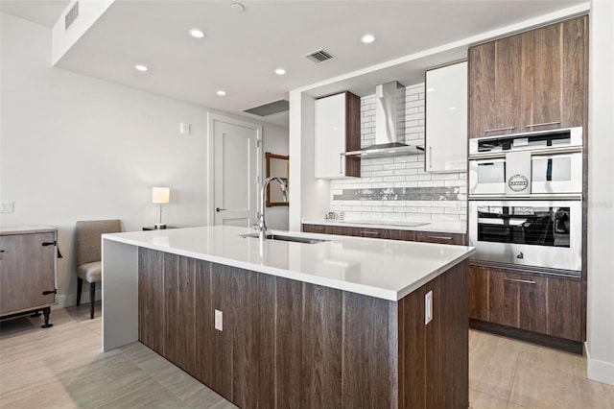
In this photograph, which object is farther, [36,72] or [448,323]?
[36,72]

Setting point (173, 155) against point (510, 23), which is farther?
point (173, 155)

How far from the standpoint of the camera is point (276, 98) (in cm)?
458

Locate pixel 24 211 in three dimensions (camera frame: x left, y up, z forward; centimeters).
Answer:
(283, -7, 327)

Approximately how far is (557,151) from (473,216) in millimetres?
785

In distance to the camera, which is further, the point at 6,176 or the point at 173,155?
the point at 173,155

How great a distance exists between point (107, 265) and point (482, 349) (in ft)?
9.71

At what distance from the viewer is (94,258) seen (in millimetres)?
3586

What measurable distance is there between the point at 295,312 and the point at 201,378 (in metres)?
1.01

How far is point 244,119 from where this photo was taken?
18.3ft

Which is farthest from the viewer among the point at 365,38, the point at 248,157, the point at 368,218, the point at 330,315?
the point at 248,157

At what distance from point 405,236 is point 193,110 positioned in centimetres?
355

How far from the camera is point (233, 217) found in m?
5.44

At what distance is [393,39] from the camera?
113 inches

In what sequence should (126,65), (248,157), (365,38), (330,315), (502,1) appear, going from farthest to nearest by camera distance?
1. (248,157)
2. (126,65)
3. (365,38)
4. (502,1)
5. (330,315)

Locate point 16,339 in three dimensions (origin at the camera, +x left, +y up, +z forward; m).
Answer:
(2.42, -1.13, 2.72)

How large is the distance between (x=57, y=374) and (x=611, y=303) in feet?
11.9

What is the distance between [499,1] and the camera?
2.33 m

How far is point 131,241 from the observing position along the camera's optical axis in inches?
84.5

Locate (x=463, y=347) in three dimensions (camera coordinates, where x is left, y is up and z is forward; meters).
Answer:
(-0.80, -0.73, 1.66)

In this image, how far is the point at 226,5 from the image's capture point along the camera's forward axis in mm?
2369

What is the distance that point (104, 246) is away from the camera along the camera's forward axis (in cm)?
249

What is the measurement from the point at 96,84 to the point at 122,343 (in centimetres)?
295
